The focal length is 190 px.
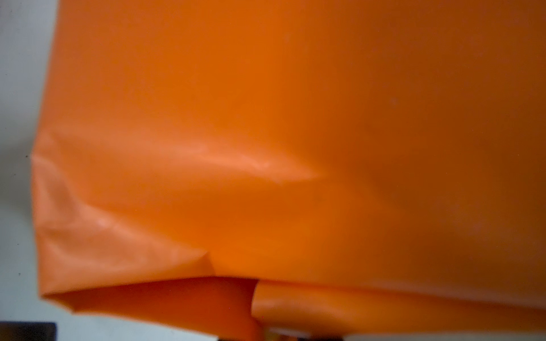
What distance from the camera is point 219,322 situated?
0.062 meters

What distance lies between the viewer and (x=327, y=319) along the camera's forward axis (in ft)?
0.190

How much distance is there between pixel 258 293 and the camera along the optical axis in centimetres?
6.2

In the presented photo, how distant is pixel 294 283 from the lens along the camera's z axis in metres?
0.062

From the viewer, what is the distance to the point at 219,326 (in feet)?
0.199

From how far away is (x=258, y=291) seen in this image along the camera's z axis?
0.062 m

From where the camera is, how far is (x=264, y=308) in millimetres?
61

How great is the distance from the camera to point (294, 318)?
2.41 inches
